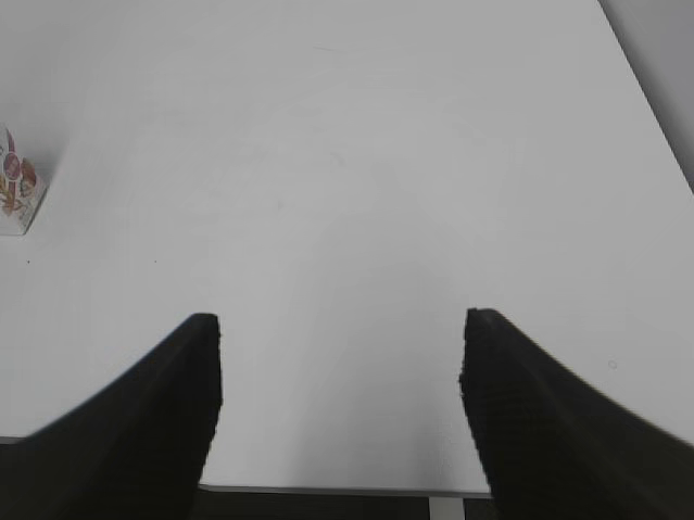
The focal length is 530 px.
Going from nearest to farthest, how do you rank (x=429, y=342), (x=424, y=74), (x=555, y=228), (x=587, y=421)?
(x=587, y=421) → (x=429, y=342) → (x=555, y=228) → (x=424, y=74)

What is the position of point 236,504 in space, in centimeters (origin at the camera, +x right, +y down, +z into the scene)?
(-6.6, 14.6, 32.7)

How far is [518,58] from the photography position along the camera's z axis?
569mm

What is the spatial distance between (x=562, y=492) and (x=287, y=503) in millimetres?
287

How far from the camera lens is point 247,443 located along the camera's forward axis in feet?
1.09

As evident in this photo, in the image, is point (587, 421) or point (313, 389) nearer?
point (587, 421)

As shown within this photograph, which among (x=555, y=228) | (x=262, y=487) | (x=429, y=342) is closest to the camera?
(x=262, y=487)

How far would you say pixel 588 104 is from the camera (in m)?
0.53

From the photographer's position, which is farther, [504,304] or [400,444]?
[504,304]

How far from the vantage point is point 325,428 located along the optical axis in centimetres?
34.0

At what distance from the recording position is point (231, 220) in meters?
0.43

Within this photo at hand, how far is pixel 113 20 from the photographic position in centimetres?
58.2

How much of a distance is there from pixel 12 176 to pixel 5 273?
0.07m

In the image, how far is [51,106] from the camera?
500mm

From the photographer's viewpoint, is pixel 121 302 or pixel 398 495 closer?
pixel 398 495

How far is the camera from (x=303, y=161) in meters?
0.47

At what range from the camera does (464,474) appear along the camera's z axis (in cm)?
32.8

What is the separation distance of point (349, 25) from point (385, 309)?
0.36 meters

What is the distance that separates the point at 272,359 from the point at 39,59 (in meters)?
0.41

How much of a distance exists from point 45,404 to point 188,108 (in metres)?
0.29

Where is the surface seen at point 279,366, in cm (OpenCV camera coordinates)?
(-4.5, 7.1, 36.2)

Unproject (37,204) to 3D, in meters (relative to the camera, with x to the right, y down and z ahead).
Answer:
(-0.249, -0.045, 0.432)

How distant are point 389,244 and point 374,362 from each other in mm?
100
